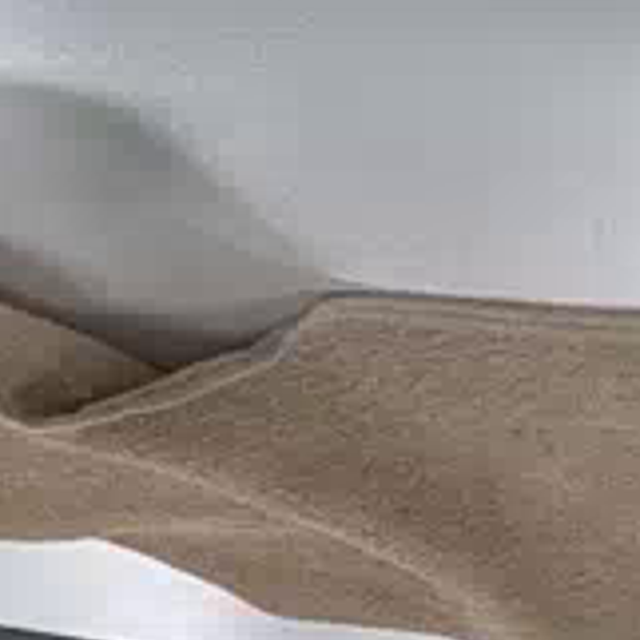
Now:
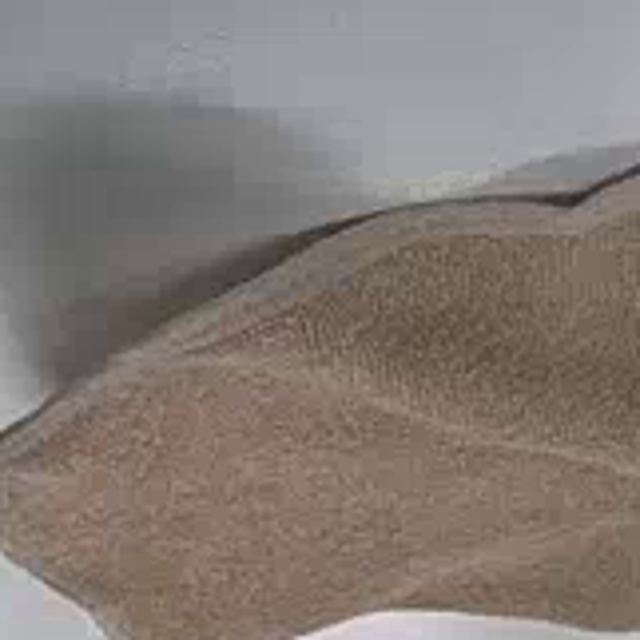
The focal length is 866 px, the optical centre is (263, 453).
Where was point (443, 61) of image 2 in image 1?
[185, 123]
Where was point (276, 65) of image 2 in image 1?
[52, 75]
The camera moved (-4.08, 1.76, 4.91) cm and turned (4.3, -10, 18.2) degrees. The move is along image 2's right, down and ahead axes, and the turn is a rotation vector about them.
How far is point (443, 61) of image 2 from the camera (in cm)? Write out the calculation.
Match in image 1: (185, 123)
Lens distortion: small
With the camera's turn undone = (185, 123) rotated by (-4.3, 10, -18.2) degrees = (248, 213)
Parallax in x = 248 - 443 = -195 px
Pixels from centre = 248 - 263 = -15 px
Depth = (focal length * move right - pixels from centre * move ahead) / parallax = (866 * (-4.08) - (-15) * 4.91) / (-195) = (-3533.28 - (-73.65)) / (-195) = -3459.63 / (-195) = 17.7 cm
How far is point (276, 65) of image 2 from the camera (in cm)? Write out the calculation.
Match in image 1: (52, 75)
Lens distortion: small
With the camera's turn undone = (52, 75) rotated by (-4.3, 10, -18.2) degrees = (118, 217)
Parallax in x = 118 - 276 = -158 px
Pixels from centre = 118 - 263 = -145 px
Depth = (focal length * move right - pixels from centre * move ahead) / parallax = (866 * (-4.08) - (-145) * 4.91) / (-158) = (-3533.28 - (-711.95)) / (-158) = -2821.33 / (-158) = 17.9 cm
